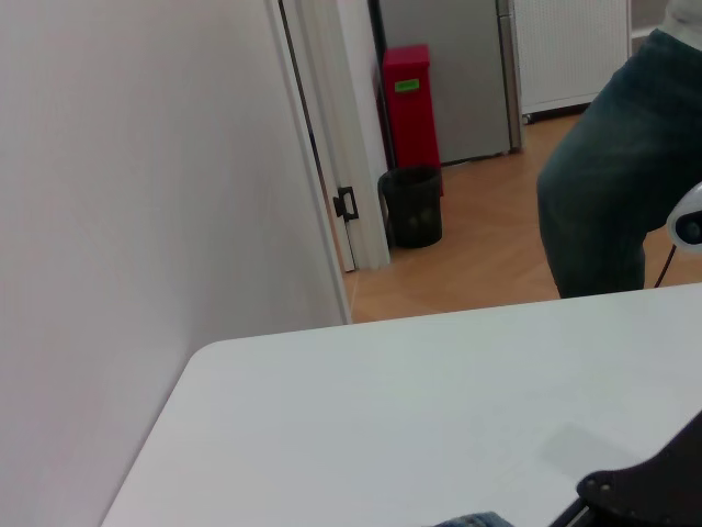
depth of the pale wall located at (132, 220)
Answer in a sentence.

Looking through the camera, the pale wall located at (132, 220) is about 64.0 cm away.

Determine whether the white table located at (417, 417) is positioned at a distance of less than 20 cm from the camera.

No.

If I drew a straight line from the pale wall located at (132, 220) to the white table located at (417, 417), how long would it be? Answer in a sentence.

The straight-line distance between the pale wall located at (132, 220) and the white table located at (417, 417) is 32.5 cm.

Given point (158, 350) and point (453, 247), return the one closer to the camera. Answer in a sentence.

When point (158, 350) and point (453, 247) are compared by distance to the camera, the closer is point (158, 350).

